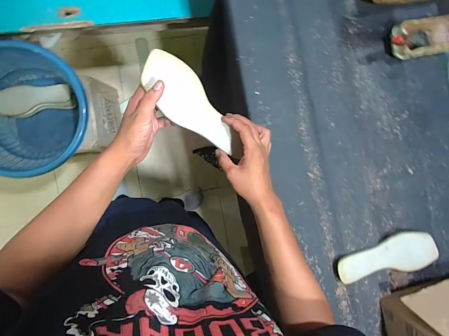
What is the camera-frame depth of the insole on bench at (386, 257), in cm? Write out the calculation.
Edges: (335, 266), (437, 246)
Physical size across the view: about 23.3 cm
Apparent size = sqrt((437 - 335)^2 + (266 - 246)^2) = 104 px
Focal length: about 280 px
Depth = focal length * physical size / apparent size = 280 * 23.3 / 104 = 62.7 cm
